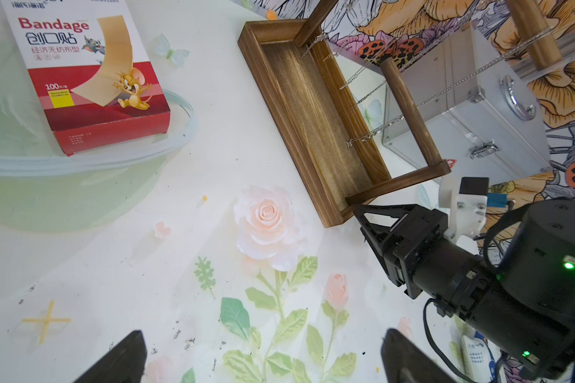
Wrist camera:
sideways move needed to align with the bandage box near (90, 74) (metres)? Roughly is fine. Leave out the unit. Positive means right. -0.17
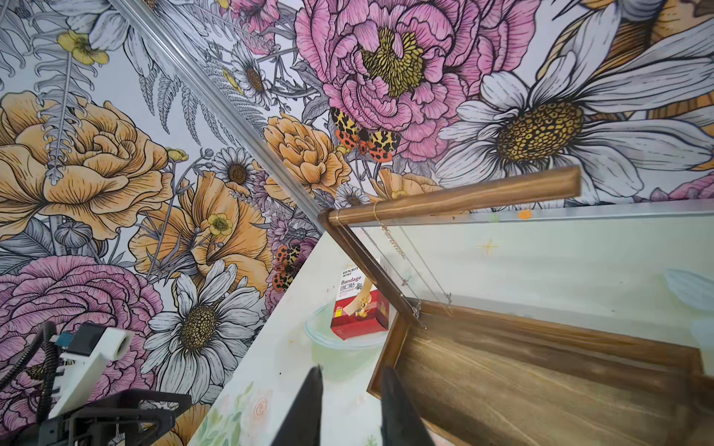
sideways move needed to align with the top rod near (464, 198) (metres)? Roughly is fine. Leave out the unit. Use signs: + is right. +0.08
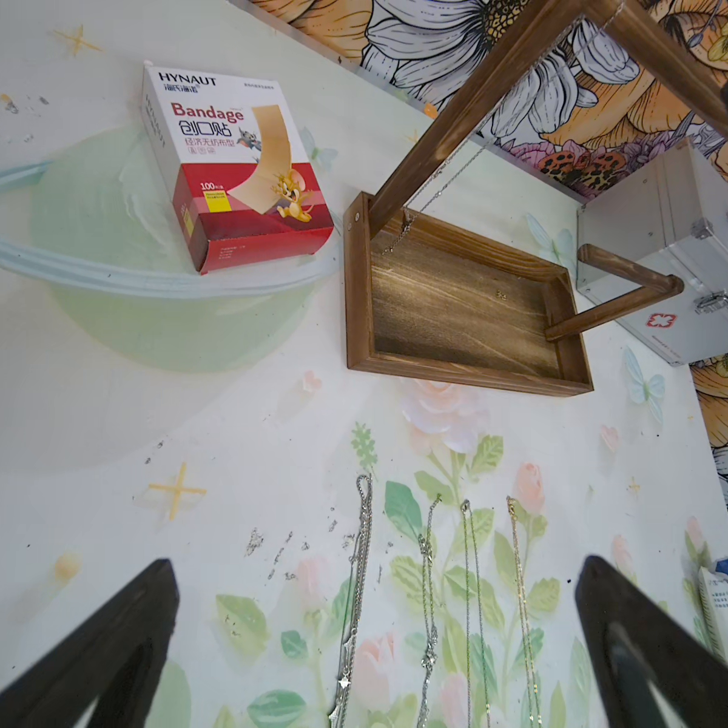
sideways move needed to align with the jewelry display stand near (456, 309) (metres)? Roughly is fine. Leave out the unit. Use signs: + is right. +0.08
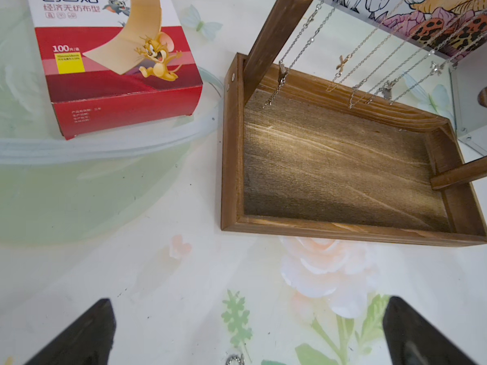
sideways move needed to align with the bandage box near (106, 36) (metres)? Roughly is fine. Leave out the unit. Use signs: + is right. -0.11
